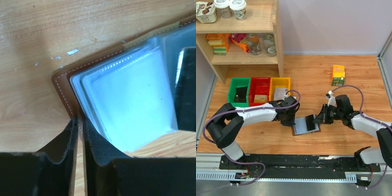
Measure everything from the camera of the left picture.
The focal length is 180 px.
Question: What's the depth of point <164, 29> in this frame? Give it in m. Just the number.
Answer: 0.14

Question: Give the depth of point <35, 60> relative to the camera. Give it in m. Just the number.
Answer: 0.12

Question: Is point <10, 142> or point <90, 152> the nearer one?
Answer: point <90, 152>

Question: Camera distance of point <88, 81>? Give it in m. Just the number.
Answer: 0.13

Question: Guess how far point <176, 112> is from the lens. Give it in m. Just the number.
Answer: 0.16

